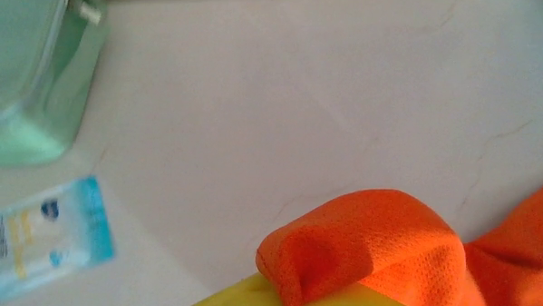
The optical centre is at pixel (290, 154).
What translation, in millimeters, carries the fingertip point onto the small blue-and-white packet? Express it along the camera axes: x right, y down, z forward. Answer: -237, 45, 250
